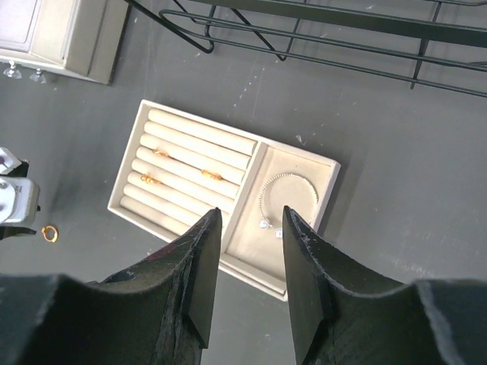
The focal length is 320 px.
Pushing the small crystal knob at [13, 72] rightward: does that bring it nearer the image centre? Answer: yes
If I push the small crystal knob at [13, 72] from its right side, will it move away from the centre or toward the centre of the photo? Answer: away from the centre
